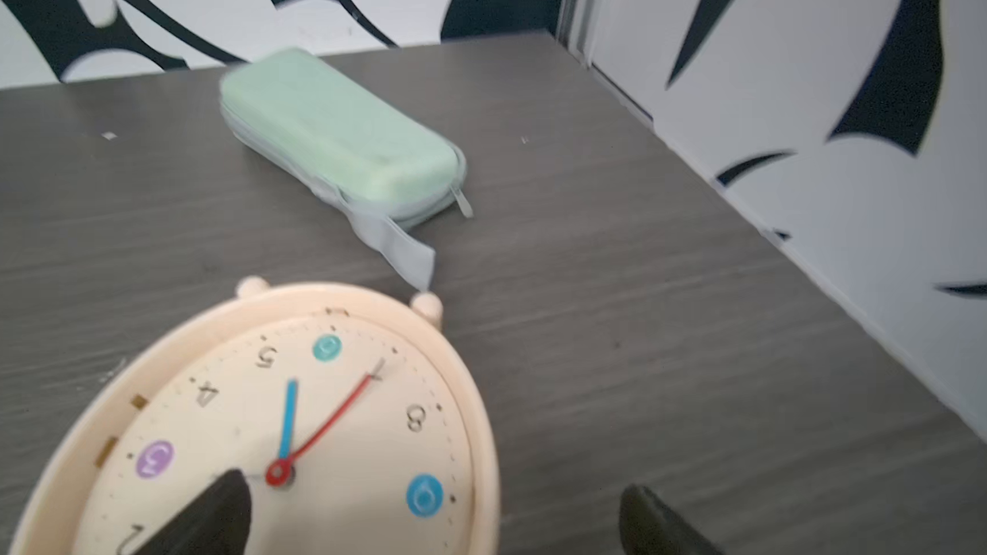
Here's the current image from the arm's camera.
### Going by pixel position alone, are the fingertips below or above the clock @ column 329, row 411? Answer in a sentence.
In the image, the fingertips are below the clock @ column 329, row 411.

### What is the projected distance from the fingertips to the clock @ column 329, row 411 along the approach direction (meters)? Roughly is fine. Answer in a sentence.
Projected onto the approach axis, the distance from the fingertips to the clock @ column 329, row 411 comes to 0.04 meters.

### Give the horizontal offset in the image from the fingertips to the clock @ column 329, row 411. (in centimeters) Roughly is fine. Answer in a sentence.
The lateral offset of the clock @ column 329, row 411 from the gripper fingertips is 4 centimeters to the left.

